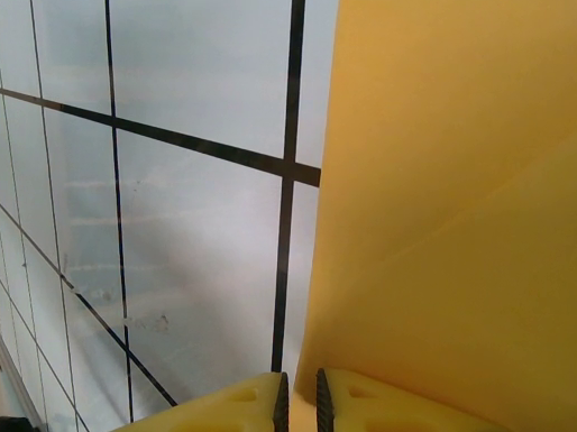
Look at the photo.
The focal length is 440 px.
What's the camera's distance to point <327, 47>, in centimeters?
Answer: 8.4 cm
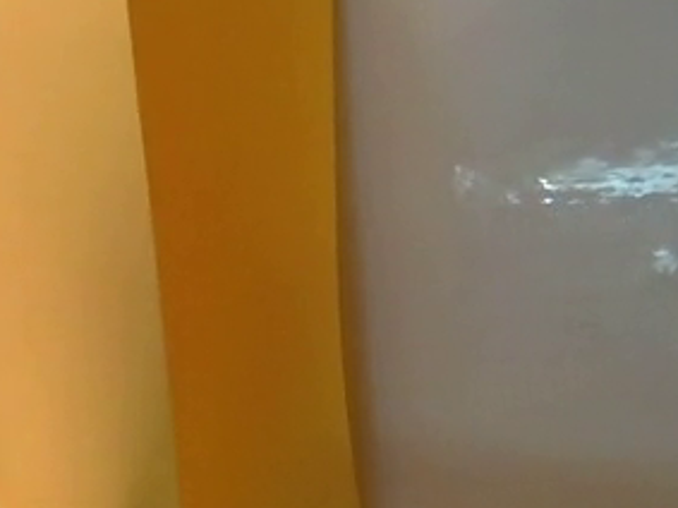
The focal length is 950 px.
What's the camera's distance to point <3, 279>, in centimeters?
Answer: 11.3 cm
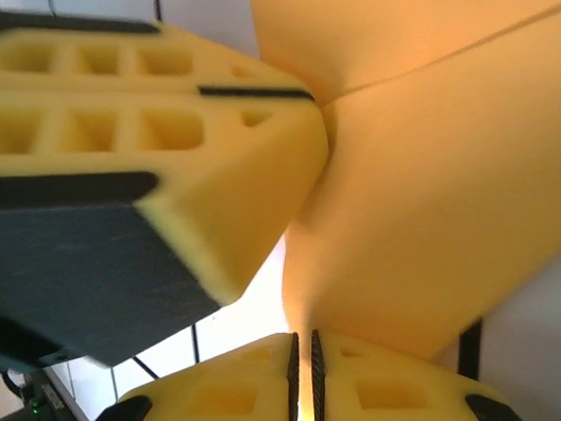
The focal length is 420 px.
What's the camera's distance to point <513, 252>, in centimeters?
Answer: 6.5 cm
